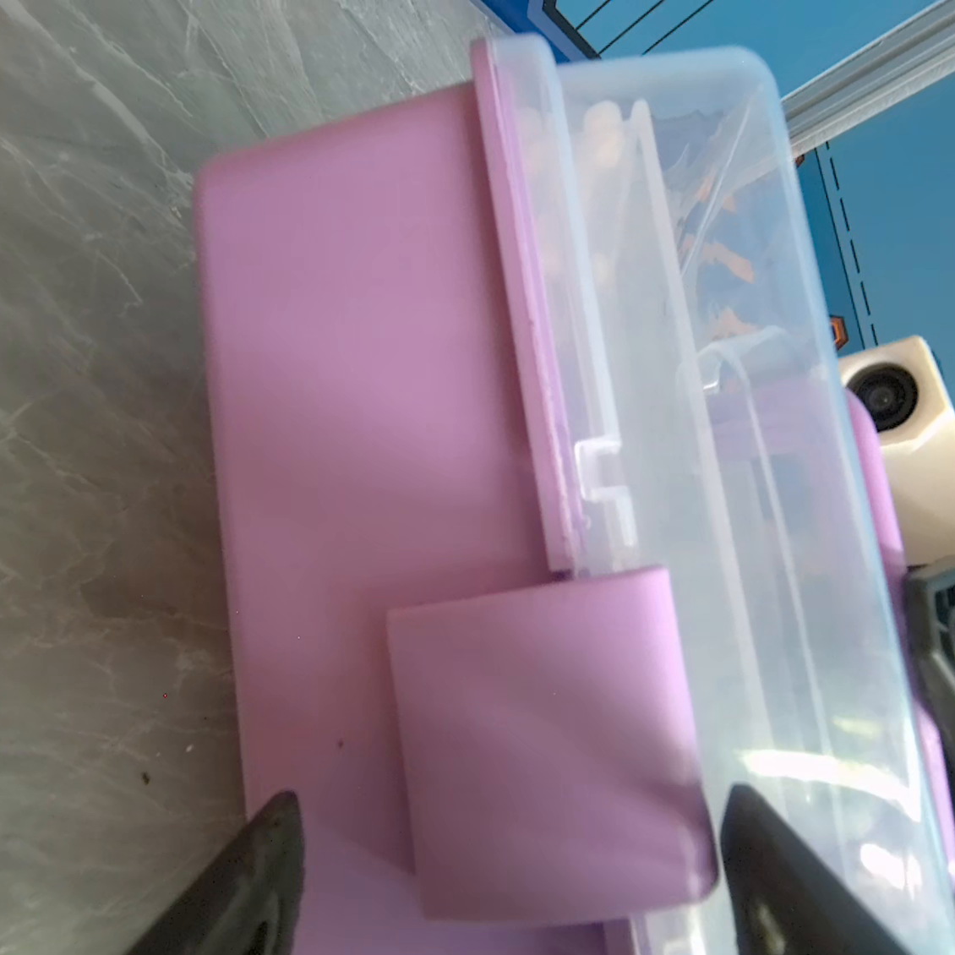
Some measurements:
The lilac latch: how wide? Answer: 1.9 inches.
What is the depth value of the case? Answer: 4.2 inches.
